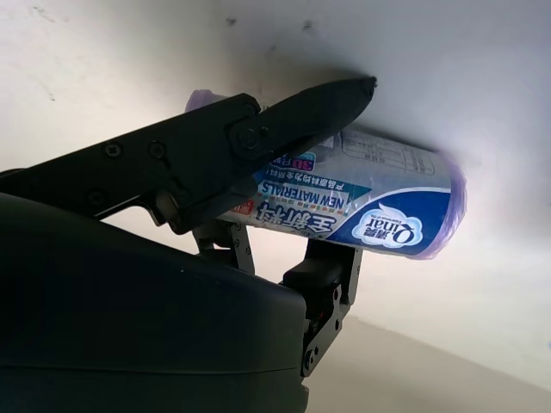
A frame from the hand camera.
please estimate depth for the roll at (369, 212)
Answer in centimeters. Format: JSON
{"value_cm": 12.5}
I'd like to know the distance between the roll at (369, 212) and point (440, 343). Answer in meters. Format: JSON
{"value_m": 0.543}
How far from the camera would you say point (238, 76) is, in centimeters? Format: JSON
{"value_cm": 14.3}
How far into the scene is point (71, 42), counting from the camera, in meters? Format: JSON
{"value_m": 0.153}
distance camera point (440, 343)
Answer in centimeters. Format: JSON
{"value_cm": 56.1}
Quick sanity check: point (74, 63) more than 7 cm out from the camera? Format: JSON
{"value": true}
